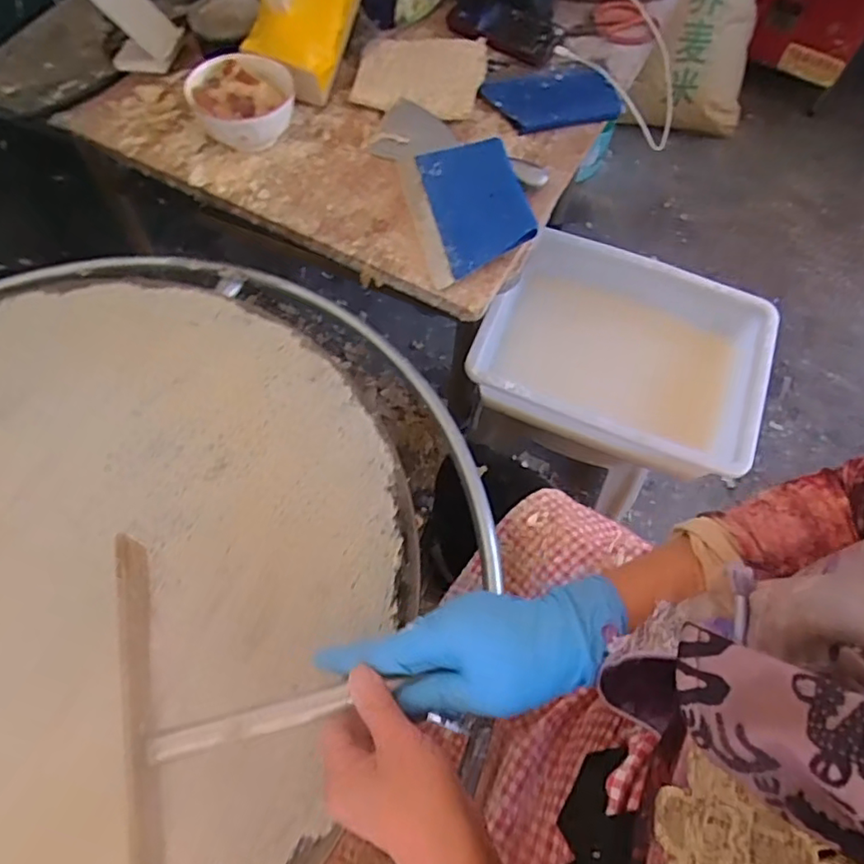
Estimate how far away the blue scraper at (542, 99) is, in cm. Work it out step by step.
Opposite edges: (490, 105), (613, 87)
Actual span ≈ 16.1 cm
Span in the image = √((613 - 490)² + (105 - 87)²) = 124 px
Focal length ≈ 590 px
Distance from the camera = focal length · actual span / span in the image = 590 · 16.1 / 124 = 76.6 cm
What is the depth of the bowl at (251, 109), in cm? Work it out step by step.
Opposite edges: (184, 95), (295, 95)
Actual span ≈ 13.0 cm
Span in the image = 295 - 184 = 111 px
Distance from the camera = focal length · actual span / span in the image = 590 · 13.0 / 111 = 69.1 cm
